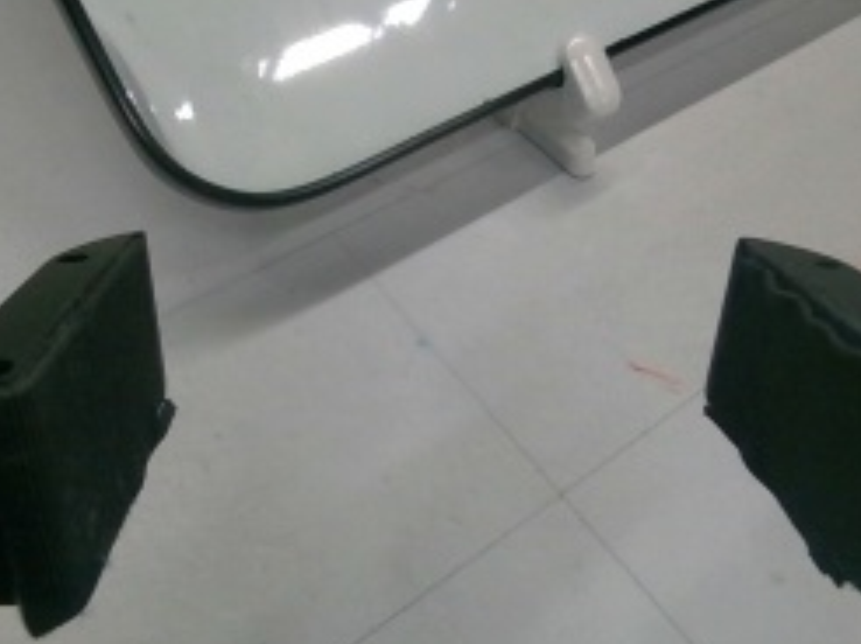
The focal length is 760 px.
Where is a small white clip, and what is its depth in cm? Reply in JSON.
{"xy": [554, 117], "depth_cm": 21.7}
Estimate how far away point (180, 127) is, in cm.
16.4
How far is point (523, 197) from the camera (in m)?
0.222
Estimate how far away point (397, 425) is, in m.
0.180
